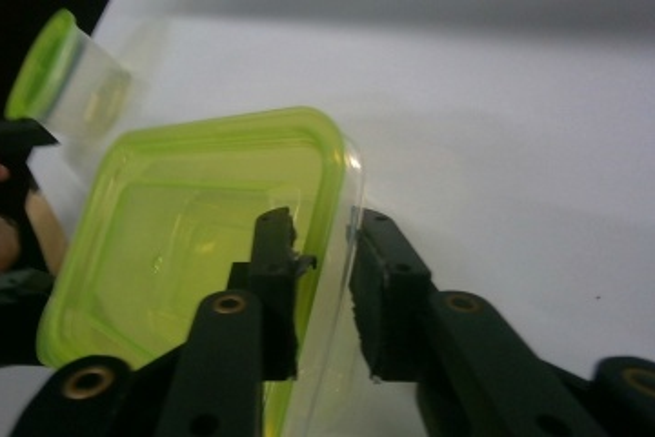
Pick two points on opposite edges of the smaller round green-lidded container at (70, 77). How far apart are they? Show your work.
Physical span ≈ 9.5 cm
Edges: (26, 59), (124, 102)
Span in pixels = √((124 - 26)² + (102 - 59)²) = 107 px
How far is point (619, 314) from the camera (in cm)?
9.8
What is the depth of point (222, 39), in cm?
26.1
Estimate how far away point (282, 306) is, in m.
0.07
